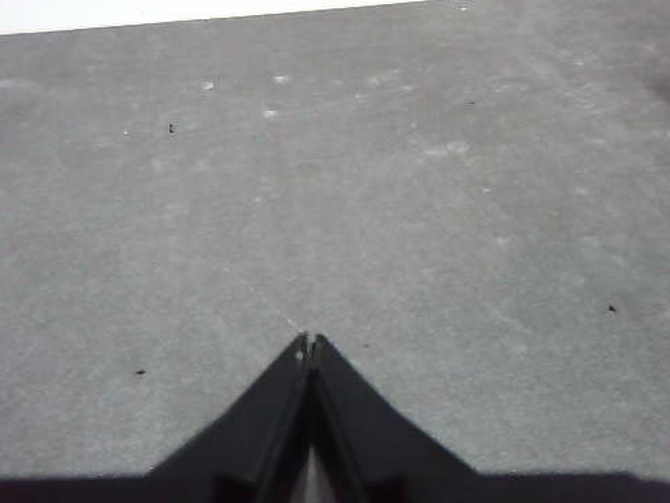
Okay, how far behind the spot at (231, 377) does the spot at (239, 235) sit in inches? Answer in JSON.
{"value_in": 3.4}
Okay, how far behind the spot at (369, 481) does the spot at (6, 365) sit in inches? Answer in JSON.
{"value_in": 7.8}
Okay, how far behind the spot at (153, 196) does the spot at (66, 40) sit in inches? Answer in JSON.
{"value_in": 9.9}
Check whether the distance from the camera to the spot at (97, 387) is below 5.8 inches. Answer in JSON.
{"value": false}
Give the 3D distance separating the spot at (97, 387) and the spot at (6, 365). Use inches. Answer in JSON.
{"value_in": 1.9}
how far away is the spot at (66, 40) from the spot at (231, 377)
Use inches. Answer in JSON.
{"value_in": 20.5}
